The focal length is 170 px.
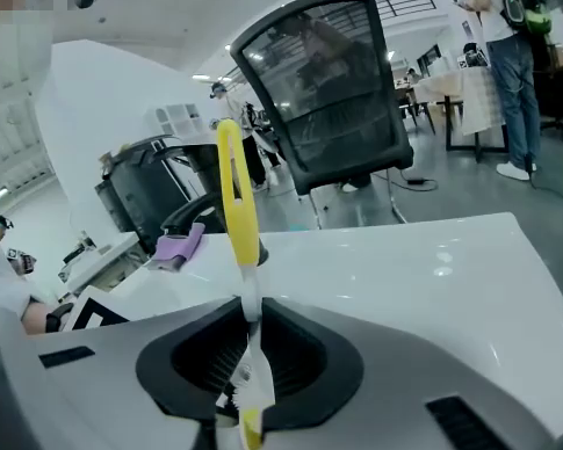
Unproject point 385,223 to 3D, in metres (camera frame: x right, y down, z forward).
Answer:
(0.601, -0.004, 0.951)

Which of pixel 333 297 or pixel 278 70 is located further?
pixel 278 70

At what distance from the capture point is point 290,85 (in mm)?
488

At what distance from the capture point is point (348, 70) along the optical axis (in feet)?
1.411

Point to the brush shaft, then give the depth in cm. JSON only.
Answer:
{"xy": [250, 303], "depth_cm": 9.7}

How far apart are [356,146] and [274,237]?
1.642 feet

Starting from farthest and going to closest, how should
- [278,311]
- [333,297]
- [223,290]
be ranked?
[223,290], [333,297], [278,311]

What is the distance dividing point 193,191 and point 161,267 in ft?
3.979

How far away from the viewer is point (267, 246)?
28.4 centimetres

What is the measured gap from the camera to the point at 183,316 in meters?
0.072

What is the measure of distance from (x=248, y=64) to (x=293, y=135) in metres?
0.296

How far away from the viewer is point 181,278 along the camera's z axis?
0.979ft

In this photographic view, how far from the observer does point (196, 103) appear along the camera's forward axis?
2773 millimetres

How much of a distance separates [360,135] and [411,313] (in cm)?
60.7

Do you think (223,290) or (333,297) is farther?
(223,290)

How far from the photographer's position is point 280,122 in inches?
23.42

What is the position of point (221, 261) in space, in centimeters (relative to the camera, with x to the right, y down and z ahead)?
(-10.7, 6.7, 30.2)

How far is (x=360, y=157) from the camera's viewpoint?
58.5 cm
